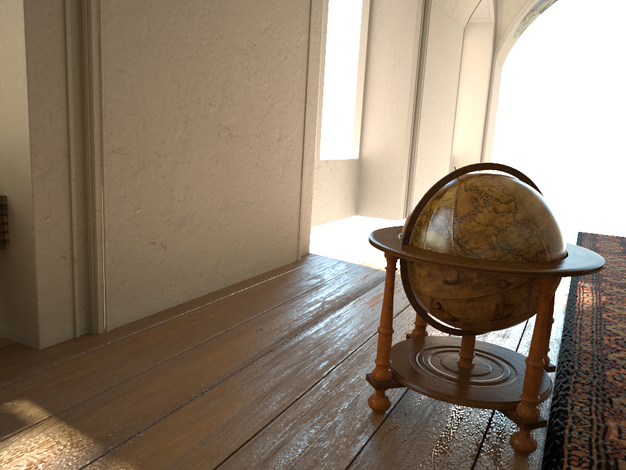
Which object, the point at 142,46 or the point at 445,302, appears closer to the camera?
the point at 445,302

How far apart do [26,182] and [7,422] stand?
1.52 m

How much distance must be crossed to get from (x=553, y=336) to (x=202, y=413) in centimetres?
305

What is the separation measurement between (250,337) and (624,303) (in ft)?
12.9

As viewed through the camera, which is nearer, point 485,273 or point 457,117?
point 485,273

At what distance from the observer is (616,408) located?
3.27 metres

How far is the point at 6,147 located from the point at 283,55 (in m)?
3.16

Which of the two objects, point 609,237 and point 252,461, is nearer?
point 252,461

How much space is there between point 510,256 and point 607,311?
3251mm

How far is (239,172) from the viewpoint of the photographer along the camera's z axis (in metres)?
5.37

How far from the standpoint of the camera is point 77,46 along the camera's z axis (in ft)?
11.9

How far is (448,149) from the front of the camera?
13100 millimetres

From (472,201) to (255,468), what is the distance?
1.69 m

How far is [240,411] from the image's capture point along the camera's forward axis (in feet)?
9.95

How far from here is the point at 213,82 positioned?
190 inches

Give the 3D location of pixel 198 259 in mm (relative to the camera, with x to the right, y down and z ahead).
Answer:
(-1048, 128, 4983)

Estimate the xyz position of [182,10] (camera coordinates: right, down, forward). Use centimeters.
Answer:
(-105, -188, 434)

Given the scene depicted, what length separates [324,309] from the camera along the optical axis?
16.1 feet

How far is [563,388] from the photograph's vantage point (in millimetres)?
3507

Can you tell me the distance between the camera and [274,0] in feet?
18.1

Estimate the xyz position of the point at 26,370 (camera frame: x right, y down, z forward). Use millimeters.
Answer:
(-1786, 777, 3379)

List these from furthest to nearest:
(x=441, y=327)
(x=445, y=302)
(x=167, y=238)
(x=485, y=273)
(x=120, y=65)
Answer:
(x=167, y=238) > (x=120, y=65) > (x=441, y=327) > (x=445, y=302) > (x=485, y=273)

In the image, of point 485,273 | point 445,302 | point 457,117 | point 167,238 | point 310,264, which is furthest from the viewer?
point 457,117
